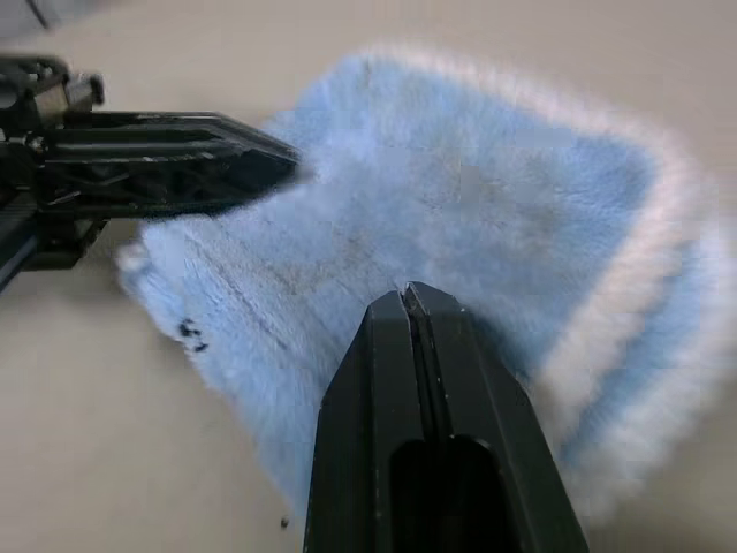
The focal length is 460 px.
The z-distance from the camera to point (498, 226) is 4.1 in.
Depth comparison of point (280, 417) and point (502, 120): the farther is point (502, 120).
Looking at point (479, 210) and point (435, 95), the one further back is point (435, 95).
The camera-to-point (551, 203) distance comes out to 4.0 in.
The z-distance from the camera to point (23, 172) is 4.8 in.
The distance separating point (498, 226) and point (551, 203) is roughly 0.5 in.
